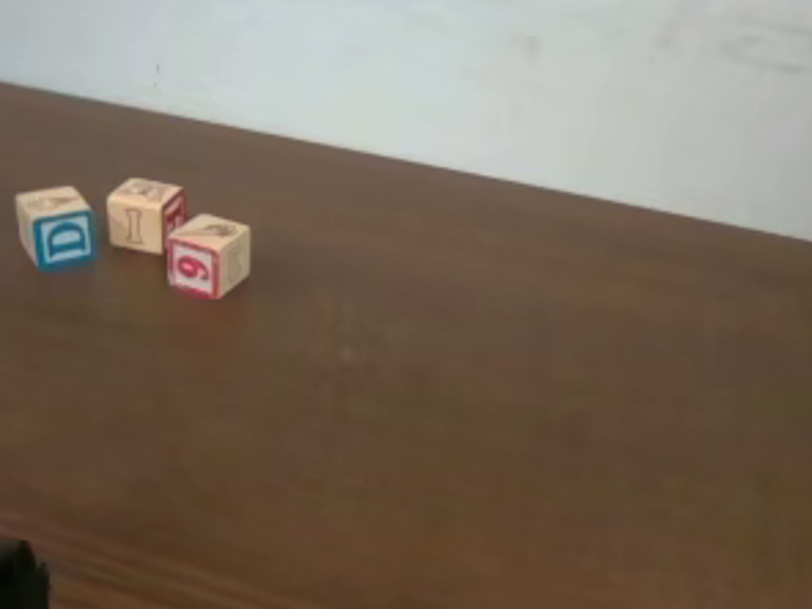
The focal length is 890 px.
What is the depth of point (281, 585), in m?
0.306
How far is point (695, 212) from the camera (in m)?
0.630
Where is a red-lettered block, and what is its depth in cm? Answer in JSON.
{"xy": [209, 242], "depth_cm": 44.7}
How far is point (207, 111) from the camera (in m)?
0.666
